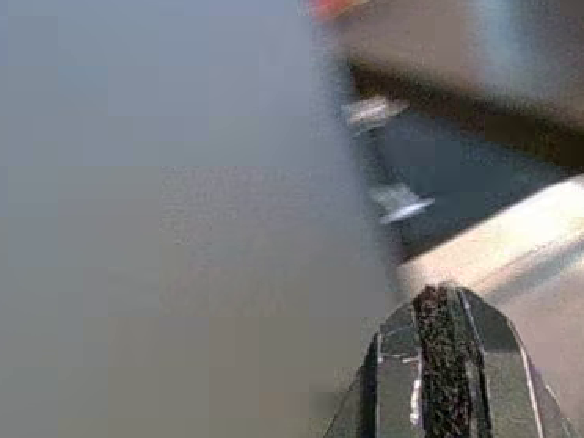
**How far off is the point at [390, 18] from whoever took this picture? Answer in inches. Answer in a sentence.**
The distance between the lens and the point at [390, 18] is 33.1 in.

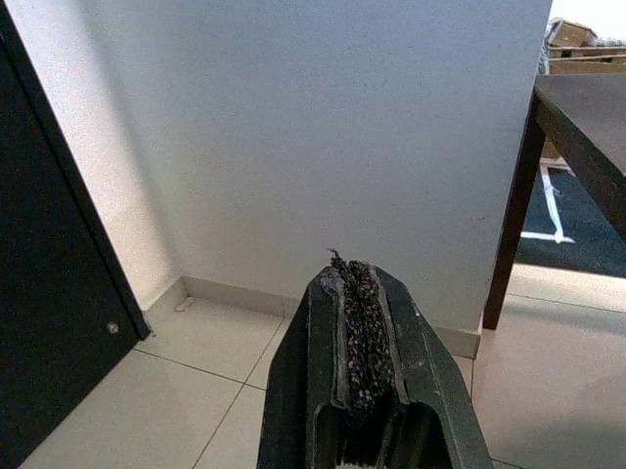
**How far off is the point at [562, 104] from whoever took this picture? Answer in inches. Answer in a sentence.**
The distance between the lens and the point at [562, 104] is 25.0 in.

